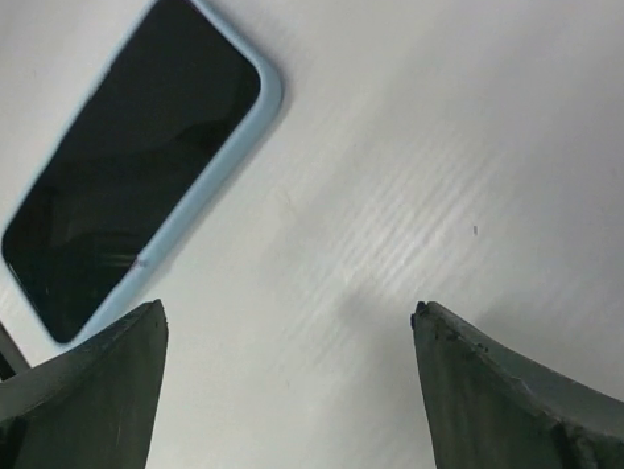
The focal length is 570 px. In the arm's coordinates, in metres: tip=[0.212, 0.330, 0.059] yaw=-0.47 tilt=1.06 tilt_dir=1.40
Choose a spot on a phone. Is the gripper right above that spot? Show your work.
Phone: pixel (176, 115)
Where the gripper would land: (357, 311)
Error right in the picture ≈ -0.069 m
Error up in the picture ≈ 0.075 m
Picture right, in the arm's axes = (cos(yaw), sin(yaw)) = (cos(-0.47), sin(-0.47)) = (0.892, -0.453)
Picture up, in the arm's axes = (-sin(yaw), cos(yaw)) = (0.453, 0.892)
Move = error right × picture right + error up × picture up = -0.069 × (0.892, -0.453) + 0.075 × (0.453, 0.892) = (-0.028, 0.098) m
New position = tip + move = (0.212, 0.330) + (-0.028, 0.098) = (0.184, 0.428) m
Length of the move = √((-0.028)² + 0.098²) = 0.102 m
Lined up (within 0.02 m)? 0.102 ≥ 0.02, so no
